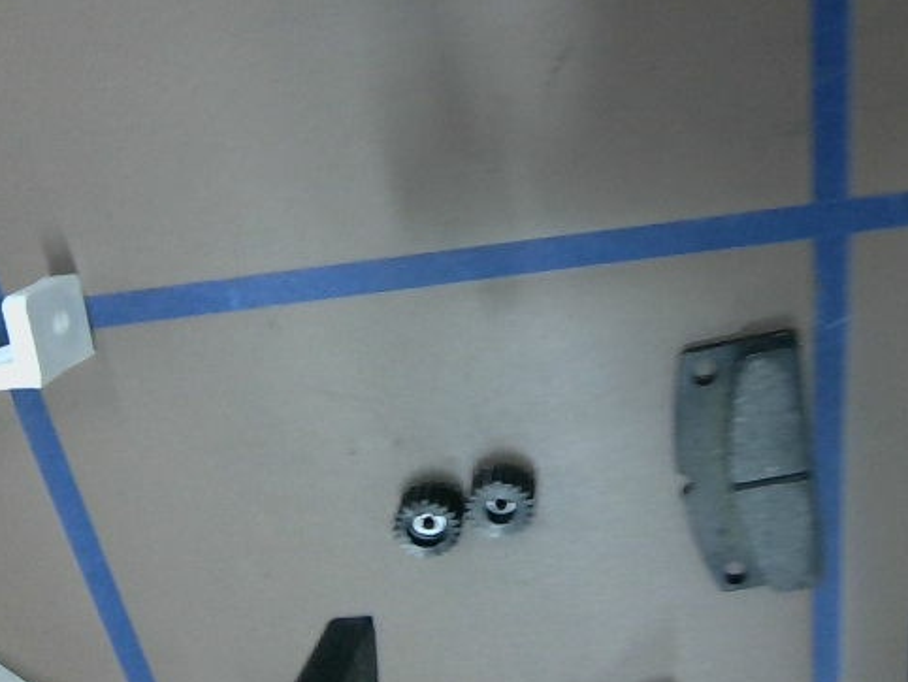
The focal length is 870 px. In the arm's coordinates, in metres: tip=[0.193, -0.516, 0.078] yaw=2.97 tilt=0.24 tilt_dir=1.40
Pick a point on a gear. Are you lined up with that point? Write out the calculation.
Gear: at (434, 507)
Spot straight below the gripper: (612, 379)
Error right in the image ≈ -0.056 m
Error up in the image ≈ -0.039 m
Image right, in the arm's axes = (cos(yaw), sin(yaw)) = (cos(2.97), sin(2.97)) = (-0.985, 0.171)
Image up, in the arm's axes = (-sin(yaw), cos(yaw)) = (-0.171, -0.985)
Move = error right × image right + error up × image up = -0.056 × (-0.985, 0.171) + (-0.039) × (-0.171, -0.985) = (0.062, 0.029) m
Goal = tip + move = (0.193, -0.516) + (0.062, 0.029) = (0.255, -0.487) m
Distance to move = √(0.062² + 0.029²) = 0.068 m
Lined up (within 0.02 m)? 0.068 ≥ 0.02, so no
